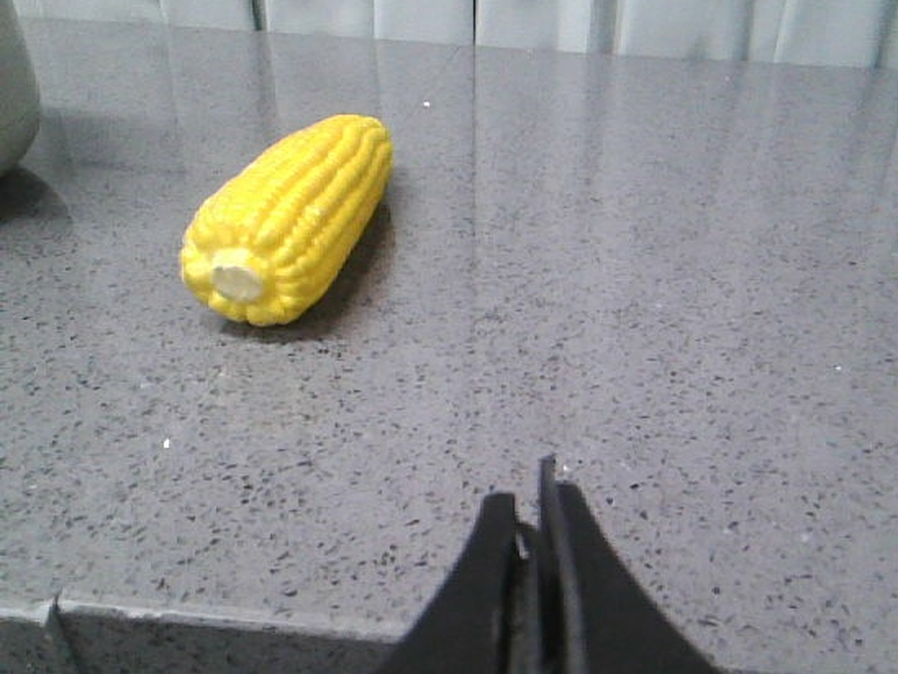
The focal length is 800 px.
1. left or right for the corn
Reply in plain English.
Hmm, left.
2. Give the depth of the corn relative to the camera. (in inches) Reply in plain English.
Looks like 10.6 inches.
